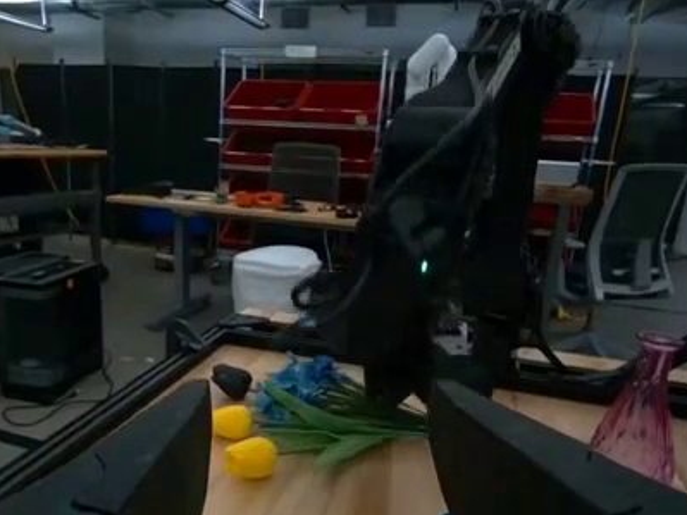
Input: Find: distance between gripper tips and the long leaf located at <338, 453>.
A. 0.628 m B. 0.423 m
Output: B. 0.423 m
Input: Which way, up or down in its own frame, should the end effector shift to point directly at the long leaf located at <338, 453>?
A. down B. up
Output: A. down
